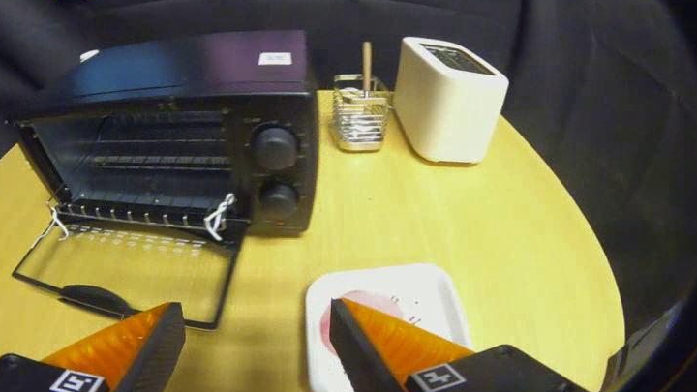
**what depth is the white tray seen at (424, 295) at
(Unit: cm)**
~31.2 centimeters.

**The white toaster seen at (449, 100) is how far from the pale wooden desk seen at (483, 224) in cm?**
~19.3 centimeters.

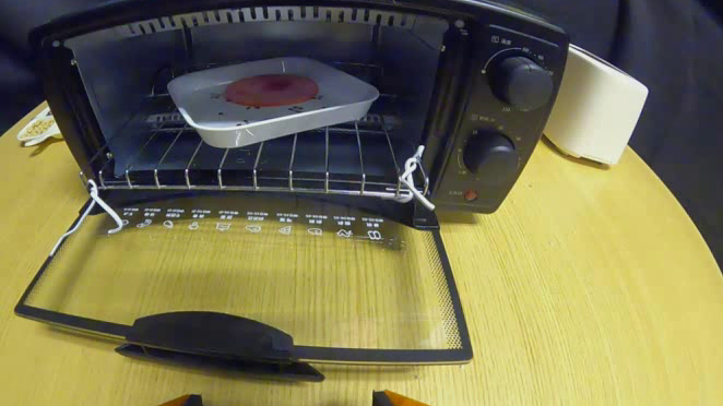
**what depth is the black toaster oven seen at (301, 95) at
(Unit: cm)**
~25.5 centimeters.

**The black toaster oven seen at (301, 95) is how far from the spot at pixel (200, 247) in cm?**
~14.8 centimeters.

